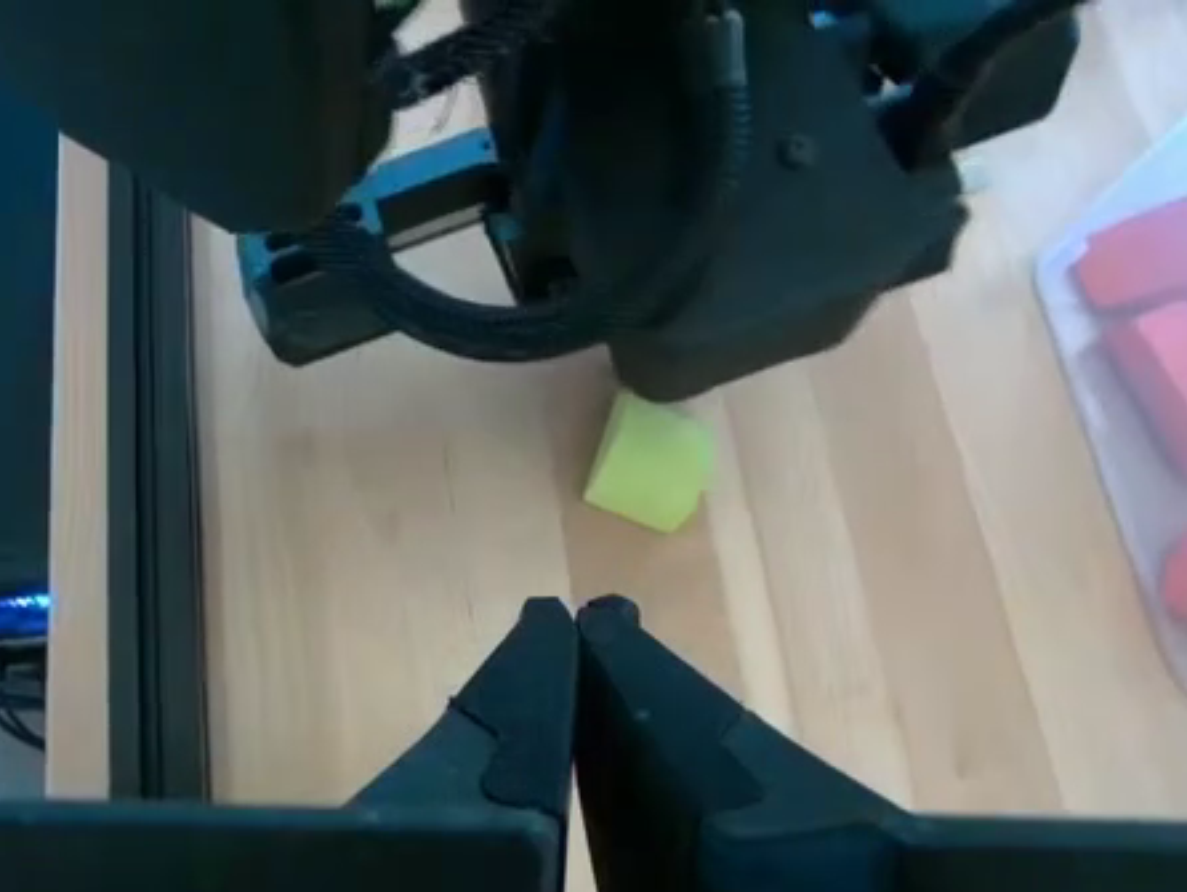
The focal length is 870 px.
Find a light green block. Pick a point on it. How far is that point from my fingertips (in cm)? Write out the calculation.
Where the fingertips would meet: pixel (571, 637), depth ≈ 11.0 cm
Light green block: pixel (653, 469), depth ≈ 25.9 cm
Ahead = object depth − fingertip depth = 25.9 − 11.0 = 14.9 cm
Right of the fingertips ≈ 3.8 cm
Down from the fingertips ≈ -2.4 cm
Distance = √(ahead² + right² + down²) = √(14.9² + 3.8² + (-2.4)²) = 15.6 cm
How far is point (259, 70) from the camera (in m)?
0.091
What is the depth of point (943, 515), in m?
0.278
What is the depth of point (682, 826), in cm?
6.1
